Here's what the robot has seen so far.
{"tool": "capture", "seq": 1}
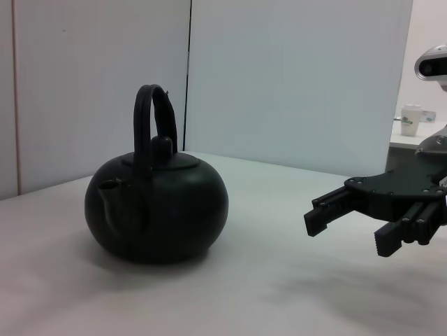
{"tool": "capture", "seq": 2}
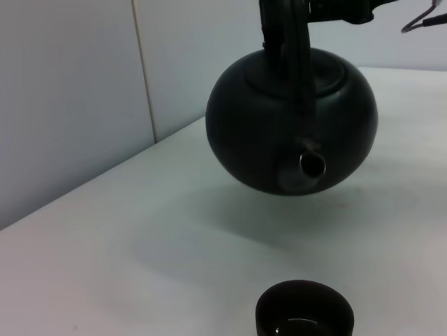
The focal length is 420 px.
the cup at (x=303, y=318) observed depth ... 26.0 cm
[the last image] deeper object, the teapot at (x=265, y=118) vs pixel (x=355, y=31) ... pixel (x=355, y=31)
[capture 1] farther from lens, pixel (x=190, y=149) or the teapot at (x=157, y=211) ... pixel (x=190, y=149)
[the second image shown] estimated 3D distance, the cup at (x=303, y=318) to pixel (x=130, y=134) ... 32.4 cm
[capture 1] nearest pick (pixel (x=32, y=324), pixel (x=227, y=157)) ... pixel (x=32, y=324)
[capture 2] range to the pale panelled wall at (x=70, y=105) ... 43.6 cm
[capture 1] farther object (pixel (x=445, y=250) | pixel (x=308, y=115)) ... pixel (x=308, y=115)
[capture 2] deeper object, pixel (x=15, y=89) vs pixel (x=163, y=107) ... pixel (x=163, y=107)
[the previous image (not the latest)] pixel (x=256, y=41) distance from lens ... 78.7 cm
